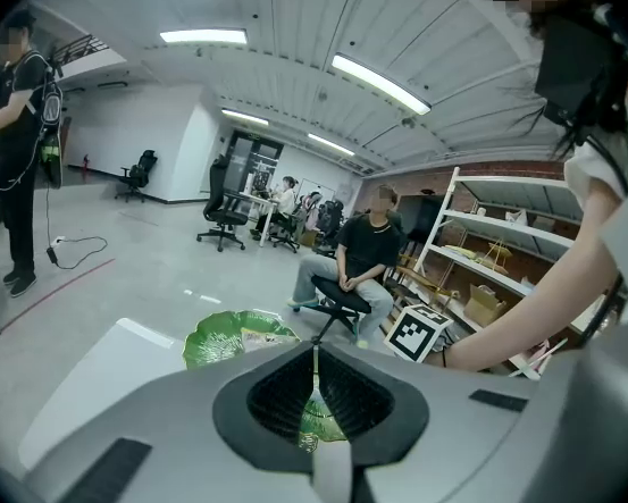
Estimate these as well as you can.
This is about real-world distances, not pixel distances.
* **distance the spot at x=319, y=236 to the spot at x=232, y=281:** 2.60 m
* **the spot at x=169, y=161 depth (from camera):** 2.80 m
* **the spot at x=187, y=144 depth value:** 2.98 m
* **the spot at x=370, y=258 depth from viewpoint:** 1.25 m
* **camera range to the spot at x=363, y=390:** 0.07 m
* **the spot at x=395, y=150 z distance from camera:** 3.41 m
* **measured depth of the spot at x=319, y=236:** 3.89 m
